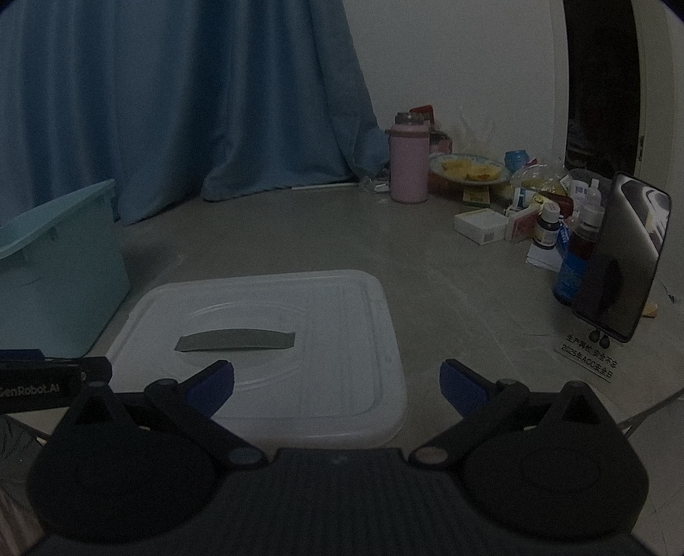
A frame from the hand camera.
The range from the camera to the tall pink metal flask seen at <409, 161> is 0.582 metres.
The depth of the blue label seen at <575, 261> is 0.293 metres.
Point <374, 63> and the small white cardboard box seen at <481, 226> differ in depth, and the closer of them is the small white cardboard box seen at <481, 226>.
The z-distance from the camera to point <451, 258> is 0.430 metres.
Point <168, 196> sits 0.726 metres from the camera.
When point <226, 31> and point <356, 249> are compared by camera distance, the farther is point <226, 31>.
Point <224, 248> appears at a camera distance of 0.509 metres.
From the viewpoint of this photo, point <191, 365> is 0.273 metres away.
